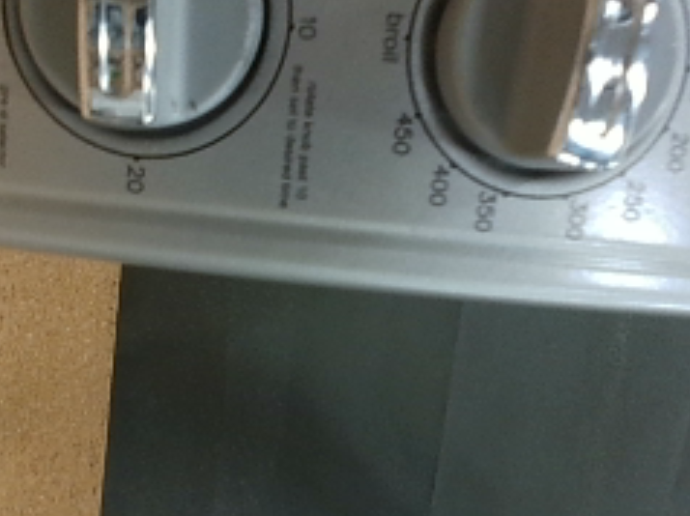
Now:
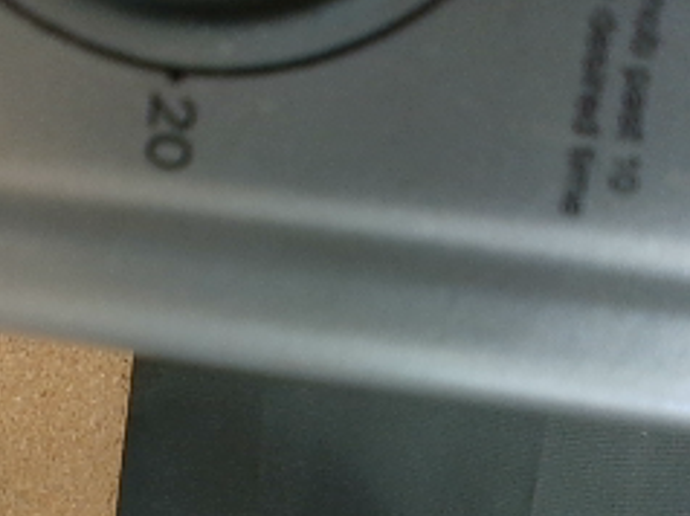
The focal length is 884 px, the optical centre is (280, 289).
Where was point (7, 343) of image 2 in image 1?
[20, 291]
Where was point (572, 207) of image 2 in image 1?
[283, 204]
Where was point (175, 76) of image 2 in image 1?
[136, 159]
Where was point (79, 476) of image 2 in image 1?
[77, 402]
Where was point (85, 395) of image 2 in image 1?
[80, 336]
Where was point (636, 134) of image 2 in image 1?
[304, 178]
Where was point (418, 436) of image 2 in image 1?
[353, 365]
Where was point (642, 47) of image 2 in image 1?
[304, 147]
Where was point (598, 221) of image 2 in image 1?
[293, 209]
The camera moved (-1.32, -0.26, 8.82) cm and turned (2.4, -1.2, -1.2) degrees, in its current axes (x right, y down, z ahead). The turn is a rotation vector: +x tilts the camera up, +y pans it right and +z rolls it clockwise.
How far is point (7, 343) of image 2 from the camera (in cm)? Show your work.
Same point in image 1: (20, 291)
Lens distortion: small
Without the rotation = (20, 291) rotated by (-2.4, 1.2, 1.2) degrees = (39, 323)
Parallax in x = 39 - 7 = 32 px
Pixels from centre = 39 - 280 = -241 px
Depth = (focal length · move right - pixels from centre · move ahead) / parallax = (884 · (-1.32) - (-241) · 8.82) / 32 = (-1166.88 - (-2125.62)) / 32 = 958.74 / 32 = 30.0 cm
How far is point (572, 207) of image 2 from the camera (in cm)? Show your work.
Same point in image 1: (283, 204)
Lens distortion: small
Without the rotation = (283, 204) rotated by (-2.4, 1.2, 1.2) degrees = (303, 241)
Parallax in x = 303 - 572 = -269 px
Pixels from centre = 303 - 280 = 23 px
Depth = (focal length · move right - pixels from centre · move ahead) / parallax = (884 · (-1.32) - 23 · 8.82) / (-269) = (-1166.88 - 202.86) / (-269) = -1369.74 / (-269) = 5.1 cm
